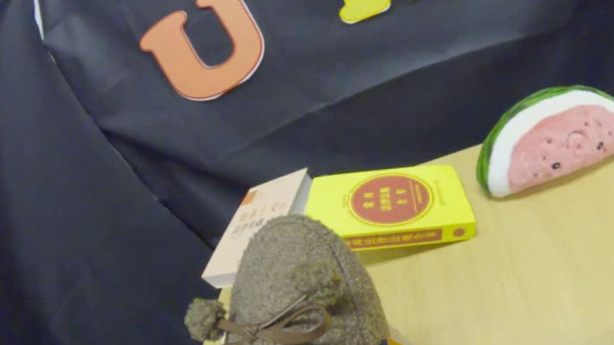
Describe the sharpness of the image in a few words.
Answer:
Slightly soft and blurry
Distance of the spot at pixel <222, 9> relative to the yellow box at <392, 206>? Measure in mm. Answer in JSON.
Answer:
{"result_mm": 660}
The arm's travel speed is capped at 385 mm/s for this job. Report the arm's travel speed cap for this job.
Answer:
385 mm/s
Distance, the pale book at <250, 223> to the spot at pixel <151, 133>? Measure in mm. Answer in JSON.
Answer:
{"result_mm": 493}
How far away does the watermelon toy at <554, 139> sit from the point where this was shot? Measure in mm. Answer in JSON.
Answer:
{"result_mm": 387}
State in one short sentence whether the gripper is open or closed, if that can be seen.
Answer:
The gripper's state can't be made out in this photo.
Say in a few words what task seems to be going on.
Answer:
Unclear, perhaps handling items on a table
